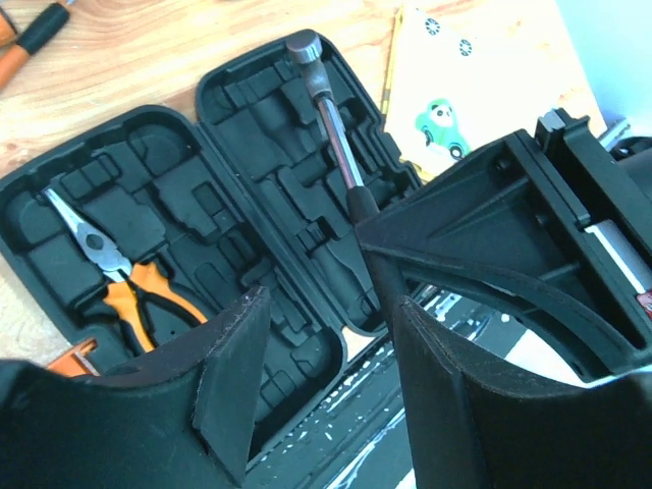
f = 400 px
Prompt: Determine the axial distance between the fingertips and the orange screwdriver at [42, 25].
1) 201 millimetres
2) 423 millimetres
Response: 1

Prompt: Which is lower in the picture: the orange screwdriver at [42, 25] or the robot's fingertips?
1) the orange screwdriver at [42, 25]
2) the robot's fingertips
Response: 2

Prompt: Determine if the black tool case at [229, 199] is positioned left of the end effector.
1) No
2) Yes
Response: 2

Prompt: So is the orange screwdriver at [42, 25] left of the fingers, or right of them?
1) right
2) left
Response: 2

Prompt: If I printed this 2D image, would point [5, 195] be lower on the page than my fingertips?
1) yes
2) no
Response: 2

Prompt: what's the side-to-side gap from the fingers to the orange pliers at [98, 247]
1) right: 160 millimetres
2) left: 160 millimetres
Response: 2

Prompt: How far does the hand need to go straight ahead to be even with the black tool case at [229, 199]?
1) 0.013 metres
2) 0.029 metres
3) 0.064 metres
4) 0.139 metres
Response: 4

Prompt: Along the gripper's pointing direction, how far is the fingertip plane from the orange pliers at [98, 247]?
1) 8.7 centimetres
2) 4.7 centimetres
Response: 1

